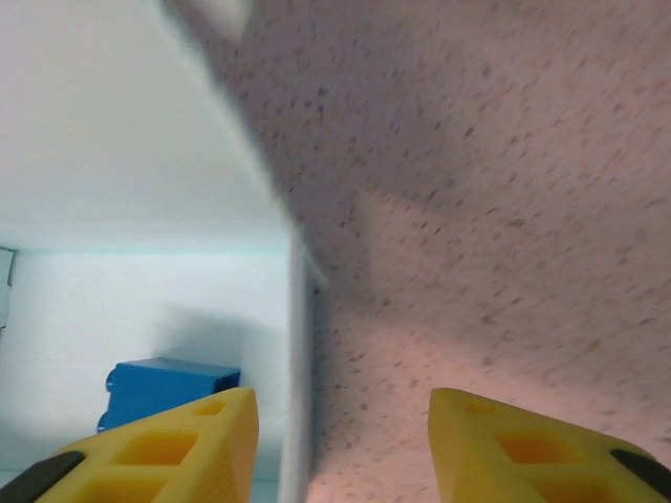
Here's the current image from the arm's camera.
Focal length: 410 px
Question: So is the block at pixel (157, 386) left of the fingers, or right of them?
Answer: Left.

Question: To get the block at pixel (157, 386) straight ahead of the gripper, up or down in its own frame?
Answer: Down.

